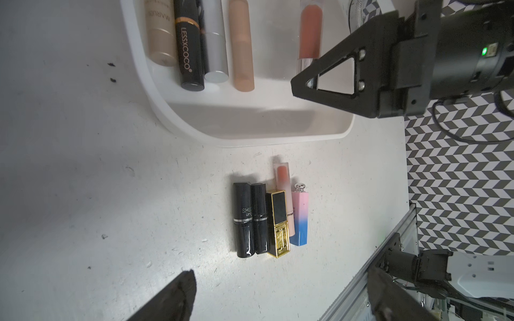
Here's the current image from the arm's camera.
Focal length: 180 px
The TCP must translate sideways to align with the coral-pink lipstick tube located at column 310, row 39, by 3.5 cm right.
The up/down offset of the coral-pink lipstick tube located at column 310, row 39 from the tool axis, in the gripper's own frame, is 11.7 cm up.
The along-axis distance from the fingertips to the coral-pink lipstick tube located at column 310, row 39 works out to 14.2 cm.
